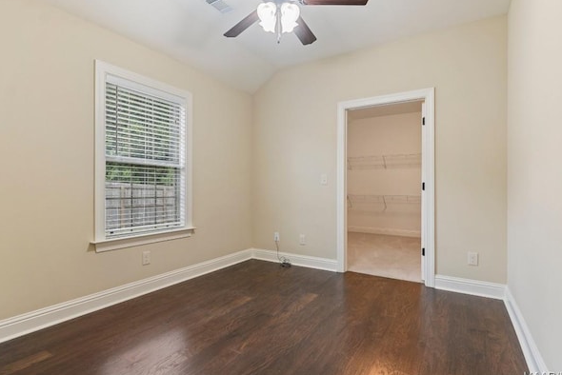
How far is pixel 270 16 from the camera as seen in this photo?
2120mm

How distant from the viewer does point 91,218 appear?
8.20 feet

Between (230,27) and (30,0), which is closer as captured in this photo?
(30,0)

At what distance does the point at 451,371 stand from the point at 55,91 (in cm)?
334

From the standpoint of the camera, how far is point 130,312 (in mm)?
2479

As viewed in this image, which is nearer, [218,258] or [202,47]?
[202,47]

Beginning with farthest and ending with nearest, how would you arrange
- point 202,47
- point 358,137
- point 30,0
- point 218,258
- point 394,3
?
point 358,137 > point 218,258 > point 202,47 > point 394,3 > point 30,0

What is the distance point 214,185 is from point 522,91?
3167 mm

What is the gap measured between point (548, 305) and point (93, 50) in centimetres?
362

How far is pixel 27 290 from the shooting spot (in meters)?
2.13

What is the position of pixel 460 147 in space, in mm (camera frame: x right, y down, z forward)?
(1835, -415, 2989)

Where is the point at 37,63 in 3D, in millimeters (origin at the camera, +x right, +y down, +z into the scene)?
(-1824, -932, 2175)

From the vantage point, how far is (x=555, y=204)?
143 centimetres

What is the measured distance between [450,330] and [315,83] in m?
3.04

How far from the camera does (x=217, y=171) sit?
150 inches

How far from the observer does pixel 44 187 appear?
2.22 meters

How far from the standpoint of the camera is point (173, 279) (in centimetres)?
321

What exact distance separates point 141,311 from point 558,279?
9.22ft

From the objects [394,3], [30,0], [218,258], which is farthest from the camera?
[218,258]

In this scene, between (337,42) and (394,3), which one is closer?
(394,3)

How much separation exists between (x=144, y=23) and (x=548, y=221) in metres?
3.35

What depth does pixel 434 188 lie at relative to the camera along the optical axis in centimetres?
311

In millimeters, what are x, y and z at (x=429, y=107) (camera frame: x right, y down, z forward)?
(1583, -862, 3121)
